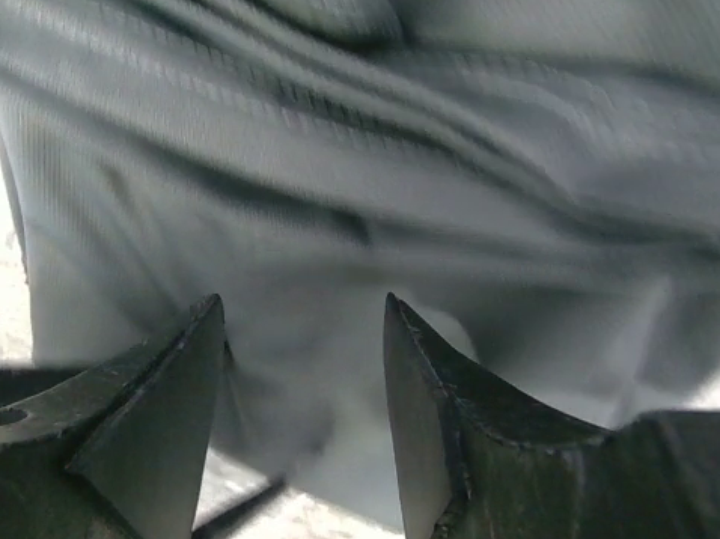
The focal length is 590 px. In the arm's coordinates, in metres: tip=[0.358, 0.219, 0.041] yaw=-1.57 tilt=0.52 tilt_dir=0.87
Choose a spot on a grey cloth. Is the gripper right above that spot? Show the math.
Grey cloth: pixel (493, 103)
Where the gripper would land: (329, 272)
Offset right in the picture ≈ 0.036 m
Offset up in the picture ≈ 0.052 m
Picture right, in the arm's axes = (cos(yaw), sin(yaw)) = (cos(-1.57), sin(-1.57)) = (0.001, -1.000)
Picture up, in the arm's axes = (-sin(yaw), cos(yaw)) = (1.000, 0.001)
Move = offset right × picture right + offset up × picture up = 0.036 × (0.001, -1.000) + 0.052 × (1.000, 0.001) = (0.052, -0.036) m
Goal = tip + move = (0.358, 0.219) + (0.052, -0.036) = (0.410, 0.183) m
Length of the move = √(0.052² + (-0.036)²) = 0.063 m
Lined up (within 0.02 m)? 0.063 ≥ 0.02, so no
